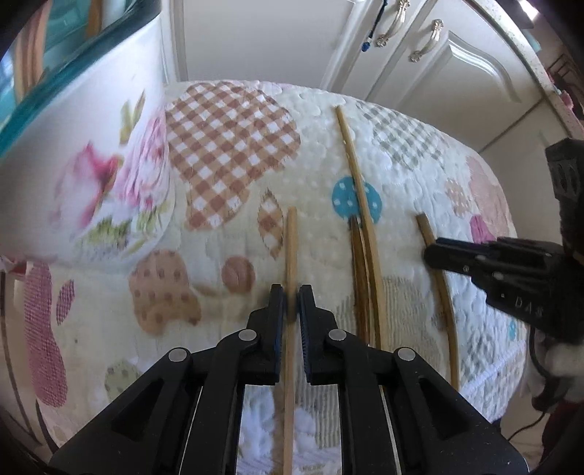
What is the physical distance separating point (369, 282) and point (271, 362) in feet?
0.30

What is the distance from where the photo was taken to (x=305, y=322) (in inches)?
3.56

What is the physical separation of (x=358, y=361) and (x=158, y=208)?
0.11m

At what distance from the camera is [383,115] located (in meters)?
0.20

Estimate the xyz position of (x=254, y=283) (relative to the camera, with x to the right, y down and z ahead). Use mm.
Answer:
(-20, 26, 127)

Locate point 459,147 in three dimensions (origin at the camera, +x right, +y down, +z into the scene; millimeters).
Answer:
(238, -128, 228)

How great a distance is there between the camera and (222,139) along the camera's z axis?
15.2 centimetres

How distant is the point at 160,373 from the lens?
0.181 ft

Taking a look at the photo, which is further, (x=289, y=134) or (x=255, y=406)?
(x=289, y=134)

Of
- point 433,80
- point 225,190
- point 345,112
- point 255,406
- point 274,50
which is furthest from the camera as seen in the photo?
point 433,80

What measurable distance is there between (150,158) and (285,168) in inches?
3.89

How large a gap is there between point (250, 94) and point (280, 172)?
90 mm

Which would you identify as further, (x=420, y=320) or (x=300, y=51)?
(x=300, y=51)

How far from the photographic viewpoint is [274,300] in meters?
0.10

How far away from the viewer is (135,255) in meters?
0.11

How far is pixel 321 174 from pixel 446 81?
1.360 ft

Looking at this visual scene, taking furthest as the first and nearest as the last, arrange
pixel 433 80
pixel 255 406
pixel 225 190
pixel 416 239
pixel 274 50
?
pixel 433 80, pixel 274 50, pixel 416 239, pixel 225 190, pixel 255 406

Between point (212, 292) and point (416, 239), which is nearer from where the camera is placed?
point (212, 292)

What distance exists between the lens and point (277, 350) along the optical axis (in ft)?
0.24

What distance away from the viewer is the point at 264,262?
13.2cm

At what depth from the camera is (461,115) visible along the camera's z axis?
14.10 inches

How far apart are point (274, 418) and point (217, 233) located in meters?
0.12

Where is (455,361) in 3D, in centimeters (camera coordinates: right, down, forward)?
(14.3, 10.5, 13.2)
